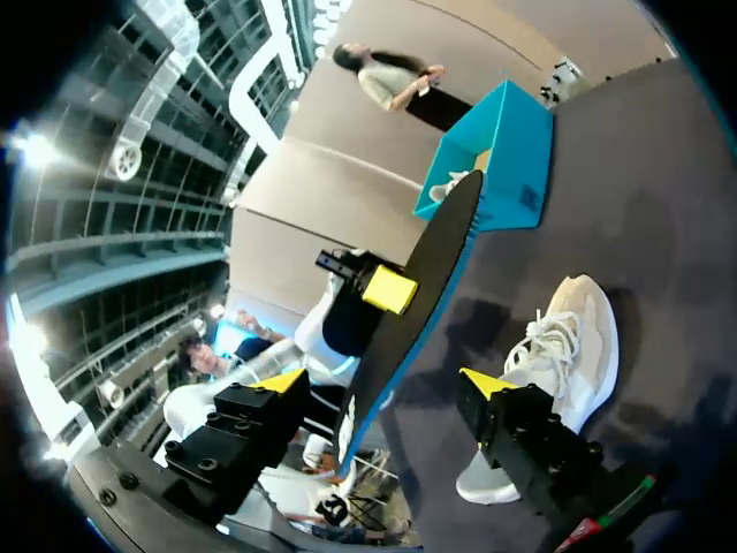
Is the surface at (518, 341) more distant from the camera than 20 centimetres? yes
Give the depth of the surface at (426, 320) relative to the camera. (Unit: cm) 10
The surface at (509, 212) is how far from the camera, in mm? 381
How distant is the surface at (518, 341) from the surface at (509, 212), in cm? 22
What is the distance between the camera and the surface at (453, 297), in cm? 59
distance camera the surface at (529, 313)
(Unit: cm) 34
